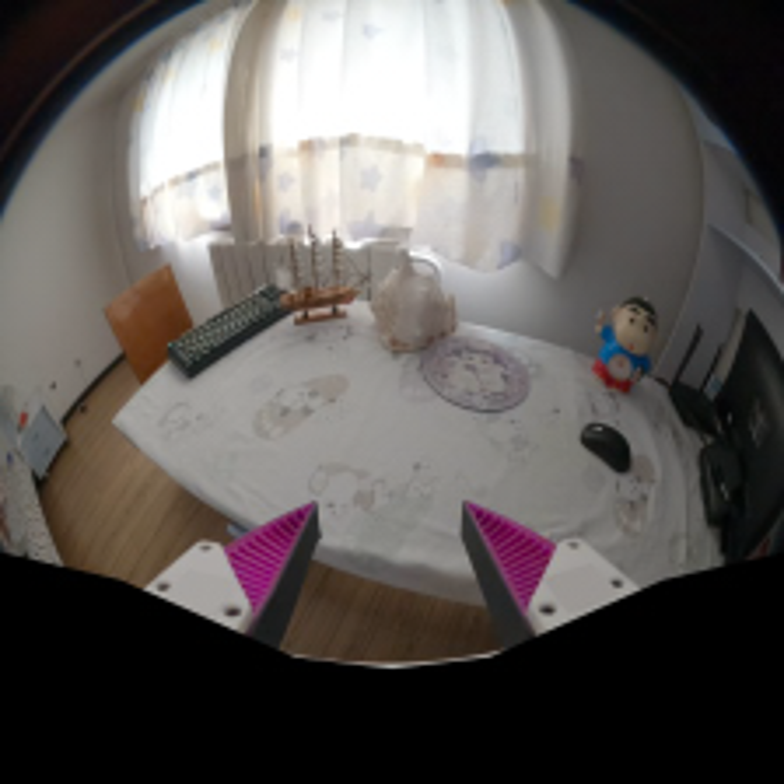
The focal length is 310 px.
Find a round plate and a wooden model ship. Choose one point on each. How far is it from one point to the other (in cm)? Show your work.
Round plate: at (477, 376), depth ≈ 59.8 cm
Wooden model ship: at (320, 295), depth ≈ 67.2 cm
Difference across the image ≈ 38.8 cm
Depth difference = 67.2 - 59.8 = 7.4 cm
Distance = sqrt(difference across the image^2 + depth difference^2) = sqrt(38.8^2 + 7.4^2) = 39.5 cm
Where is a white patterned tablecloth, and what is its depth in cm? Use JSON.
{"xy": [351, 439], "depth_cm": 48.0}
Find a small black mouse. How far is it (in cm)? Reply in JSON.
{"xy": [607, 446], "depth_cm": 44.0}
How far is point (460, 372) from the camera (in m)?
0.604
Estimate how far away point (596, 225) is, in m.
0.623
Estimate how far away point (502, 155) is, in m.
0.524
